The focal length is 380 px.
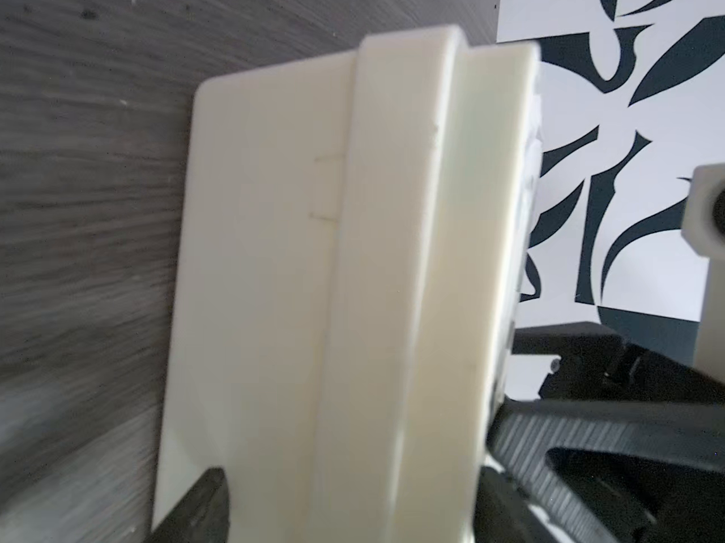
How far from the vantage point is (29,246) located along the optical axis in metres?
0.073

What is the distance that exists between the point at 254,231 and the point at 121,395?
0.177ft

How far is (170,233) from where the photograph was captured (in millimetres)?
102

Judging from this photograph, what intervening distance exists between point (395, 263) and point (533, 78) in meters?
0.042

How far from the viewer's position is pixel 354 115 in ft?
0.270

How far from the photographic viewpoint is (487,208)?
7.6 cm

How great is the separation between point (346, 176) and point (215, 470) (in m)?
0.072

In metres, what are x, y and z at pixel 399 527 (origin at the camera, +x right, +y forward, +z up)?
(0.008, 0.080, -0.051)

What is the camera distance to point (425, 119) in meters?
0.077

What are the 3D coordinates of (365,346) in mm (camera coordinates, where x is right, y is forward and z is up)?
(1, 81, -15)

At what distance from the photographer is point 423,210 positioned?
0.255ft

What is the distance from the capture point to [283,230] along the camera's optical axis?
0.090 meters

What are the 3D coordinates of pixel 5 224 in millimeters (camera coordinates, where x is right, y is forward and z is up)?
(-69, 69, 8)

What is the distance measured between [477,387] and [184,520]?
0.063 meters

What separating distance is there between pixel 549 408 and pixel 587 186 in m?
0.530

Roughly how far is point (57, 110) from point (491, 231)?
0.298 feet

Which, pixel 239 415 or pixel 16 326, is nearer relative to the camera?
pixel 16 326

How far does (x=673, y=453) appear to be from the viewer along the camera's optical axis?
0.097 metres

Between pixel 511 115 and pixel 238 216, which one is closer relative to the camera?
pixel 511 115

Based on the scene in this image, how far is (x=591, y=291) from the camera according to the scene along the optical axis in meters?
0.561
